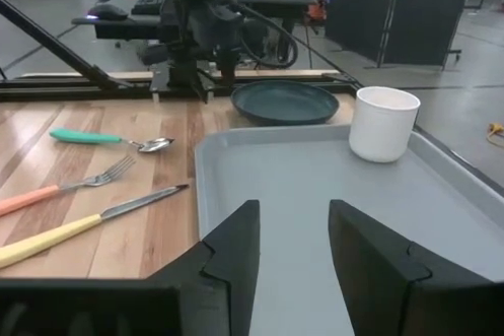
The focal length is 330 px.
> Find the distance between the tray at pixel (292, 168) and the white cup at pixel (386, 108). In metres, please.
0.147 metres.
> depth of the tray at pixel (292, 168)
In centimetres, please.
46.2 centimetres.
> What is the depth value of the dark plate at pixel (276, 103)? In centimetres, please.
65.7 centimetres.
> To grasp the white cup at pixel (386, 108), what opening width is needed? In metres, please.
0.079 metres.
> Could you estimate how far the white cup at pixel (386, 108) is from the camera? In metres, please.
0.428 metres.
